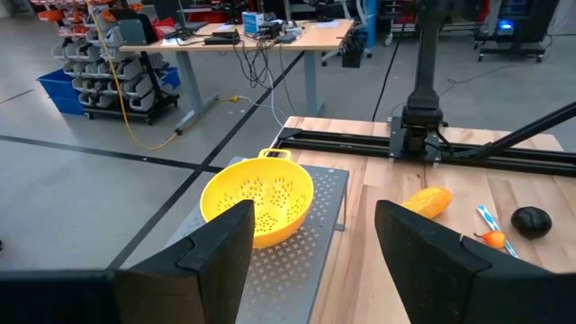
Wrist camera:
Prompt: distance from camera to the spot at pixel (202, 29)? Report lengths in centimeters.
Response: Around 250.8 centimeters.

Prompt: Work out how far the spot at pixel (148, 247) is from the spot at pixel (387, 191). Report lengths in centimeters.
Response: 151.2 centimeters

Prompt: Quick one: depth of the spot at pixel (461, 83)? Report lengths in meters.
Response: Estimated at 2.974 meters.

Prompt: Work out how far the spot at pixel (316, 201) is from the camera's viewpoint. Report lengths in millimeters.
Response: Estimated at 460 millimeters.

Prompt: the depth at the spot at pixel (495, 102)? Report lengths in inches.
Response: Looks like 102.7 inches.

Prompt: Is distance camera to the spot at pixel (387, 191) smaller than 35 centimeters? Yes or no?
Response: No.

